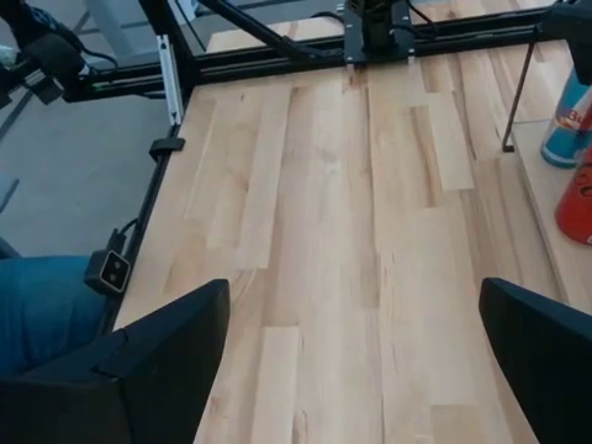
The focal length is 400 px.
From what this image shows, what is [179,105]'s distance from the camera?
2.431ft

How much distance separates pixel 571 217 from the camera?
0.378m

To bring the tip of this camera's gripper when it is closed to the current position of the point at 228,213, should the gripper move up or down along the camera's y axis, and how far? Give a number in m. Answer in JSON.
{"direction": "up", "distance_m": 0.031}

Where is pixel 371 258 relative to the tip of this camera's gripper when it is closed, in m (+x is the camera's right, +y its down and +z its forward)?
(0.077, 0.026, 0.384)

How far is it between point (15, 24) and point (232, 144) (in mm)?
406

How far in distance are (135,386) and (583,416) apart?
3.06 inches

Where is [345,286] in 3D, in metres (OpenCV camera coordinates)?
(0.061, 0.078, 0.478)

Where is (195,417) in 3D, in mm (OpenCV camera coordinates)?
(-21, 42, 87)

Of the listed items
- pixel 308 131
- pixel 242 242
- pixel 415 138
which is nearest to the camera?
pixel 242 242

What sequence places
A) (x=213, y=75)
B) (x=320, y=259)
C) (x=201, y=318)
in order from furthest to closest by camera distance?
(x=213, y=75), (x=320, y=259), (x=201, y=318)

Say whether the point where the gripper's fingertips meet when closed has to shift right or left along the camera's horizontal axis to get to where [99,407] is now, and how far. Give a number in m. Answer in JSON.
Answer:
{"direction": "left", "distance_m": 0.044}

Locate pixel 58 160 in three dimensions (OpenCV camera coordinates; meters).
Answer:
(-1.210, -0.313, 2.110)

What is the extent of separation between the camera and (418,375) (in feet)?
1.315

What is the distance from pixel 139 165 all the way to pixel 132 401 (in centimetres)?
203.0

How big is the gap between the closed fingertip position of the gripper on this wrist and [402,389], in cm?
33.9

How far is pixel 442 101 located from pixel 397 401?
458 mm

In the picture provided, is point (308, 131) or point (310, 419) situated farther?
point (308, 131)

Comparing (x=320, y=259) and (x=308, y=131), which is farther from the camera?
(x=308, y=131)

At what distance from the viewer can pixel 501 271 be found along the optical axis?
443 mm

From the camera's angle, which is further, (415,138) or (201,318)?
(415,138)

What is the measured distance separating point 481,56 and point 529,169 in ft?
1.006

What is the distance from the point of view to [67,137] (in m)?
2.212

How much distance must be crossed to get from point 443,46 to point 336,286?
0.485 meters

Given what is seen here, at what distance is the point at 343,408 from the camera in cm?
40.0

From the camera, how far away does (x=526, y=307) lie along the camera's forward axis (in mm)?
83

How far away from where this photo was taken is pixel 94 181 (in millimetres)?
1949

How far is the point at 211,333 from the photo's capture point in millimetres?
92
